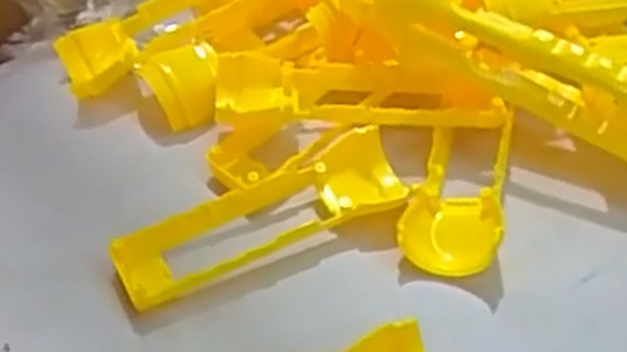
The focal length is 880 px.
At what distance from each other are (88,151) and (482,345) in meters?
0.262

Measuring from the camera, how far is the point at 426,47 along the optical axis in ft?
1.626

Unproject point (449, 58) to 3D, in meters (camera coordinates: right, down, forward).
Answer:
(0.075, -0.065, 0.497)

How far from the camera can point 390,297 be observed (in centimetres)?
45.3

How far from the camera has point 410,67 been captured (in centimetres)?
50.9

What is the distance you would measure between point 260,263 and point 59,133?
0.551 feet

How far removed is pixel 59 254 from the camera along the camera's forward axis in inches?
18.83

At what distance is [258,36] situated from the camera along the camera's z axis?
587 millimetres

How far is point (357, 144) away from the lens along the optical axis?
496 millimetres

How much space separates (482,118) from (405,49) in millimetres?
59

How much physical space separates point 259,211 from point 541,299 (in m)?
0.155

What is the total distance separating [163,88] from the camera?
1.782 feet

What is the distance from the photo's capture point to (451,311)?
0.446m

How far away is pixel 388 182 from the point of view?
0.503m

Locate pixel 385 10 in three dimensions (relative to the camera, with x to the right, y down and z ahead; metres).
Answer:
(0.039, -0.091, 0.498)

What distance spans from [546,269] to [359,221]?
10.0 cm

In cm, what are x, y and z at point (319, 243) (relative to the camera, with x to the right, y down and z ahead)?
(0.3, 3.6, 47.5)

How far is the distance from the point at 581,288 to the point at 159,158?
25.0 centimetres
